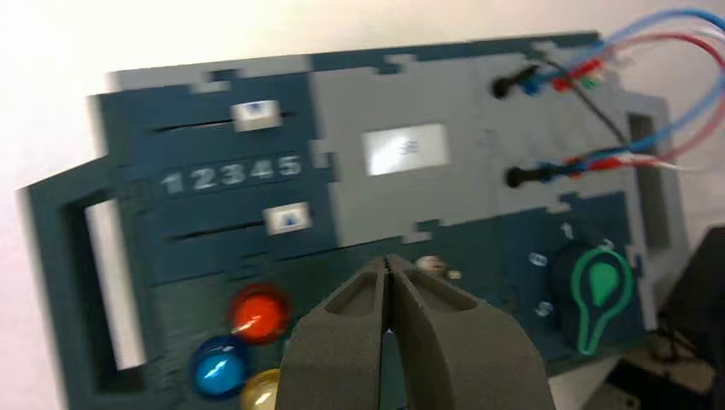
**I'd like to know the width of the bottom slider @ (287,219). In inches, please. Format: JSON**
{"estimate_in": 0.6}

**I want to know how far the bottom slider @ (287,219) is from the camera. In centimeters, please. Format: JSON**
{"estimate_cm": 19.7}

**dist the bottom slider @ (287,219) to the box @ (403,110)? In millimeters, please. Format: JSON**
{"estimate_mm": 90}

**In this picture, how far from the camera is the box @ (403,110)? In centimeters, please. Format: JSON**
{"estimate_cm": 21.4}

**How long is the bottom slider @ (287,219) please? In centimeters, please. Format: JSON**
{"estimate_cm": 2.3}

